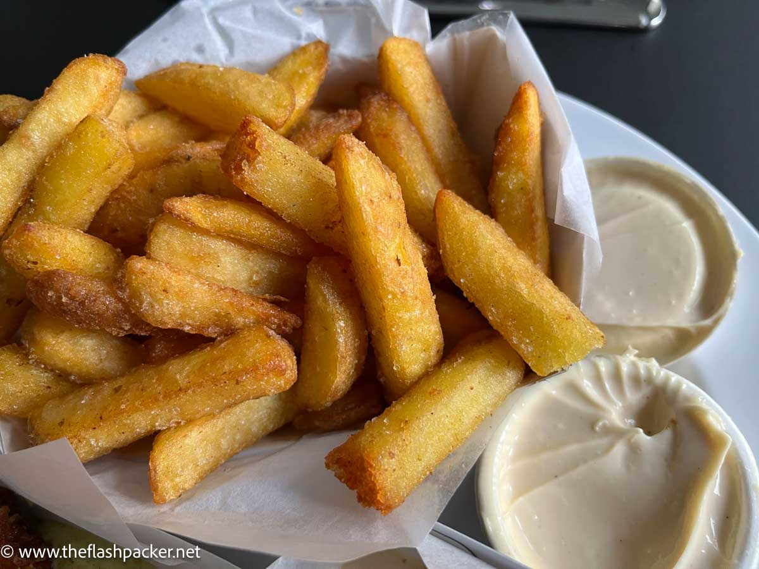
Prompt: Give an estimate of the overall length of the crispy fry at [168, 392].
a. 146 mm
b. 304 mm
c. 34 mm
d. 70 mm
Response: d. 70 mm

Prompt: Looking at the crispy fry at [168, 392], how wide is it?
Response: 16 mm

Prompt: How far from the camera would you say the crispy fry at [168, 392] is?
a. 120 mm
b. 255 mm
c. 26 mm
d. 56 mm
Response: b. 255 mm

